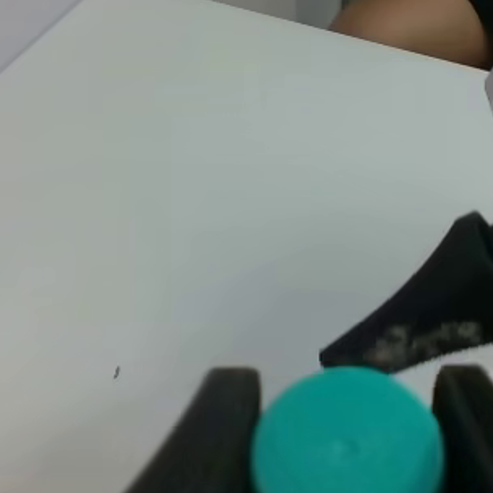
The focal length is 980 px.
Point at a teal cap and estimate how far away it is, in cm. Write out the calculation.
Pixel: (349, 451)
Endpoints: (253, 475), (441, 475)
Size in pixels = 441 − 253 = 188 px
Actual size ≈ 1.9 cm
Depth = focal length × actual size / size in pixels = 980 × 1.9 / 188 = 9.9 cm
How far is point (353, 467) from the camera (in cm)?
9.8
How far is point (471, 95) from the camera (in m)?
0.701
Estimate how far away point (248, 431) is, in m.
0.105
